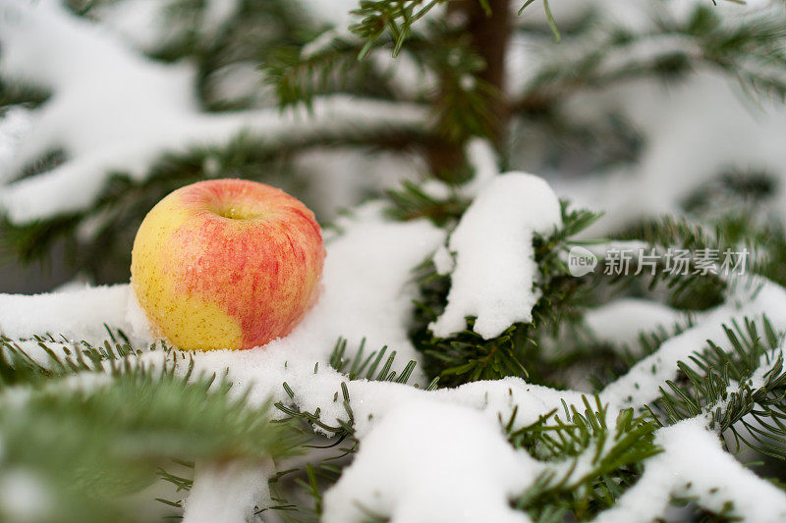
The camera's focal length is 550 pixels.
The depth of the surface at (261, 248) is 204 mm.
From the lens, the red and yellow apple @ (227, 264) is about 201 mm away.
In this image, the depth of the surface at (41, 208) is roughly 274 mm.
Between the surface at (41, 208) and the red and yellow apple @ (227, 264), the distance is 140 mm.
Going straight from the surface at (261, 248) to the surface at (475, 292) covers 84 mm.
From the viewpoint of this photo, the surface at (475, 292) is 216 mm away.
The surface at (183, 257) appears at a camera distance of 201 mm.
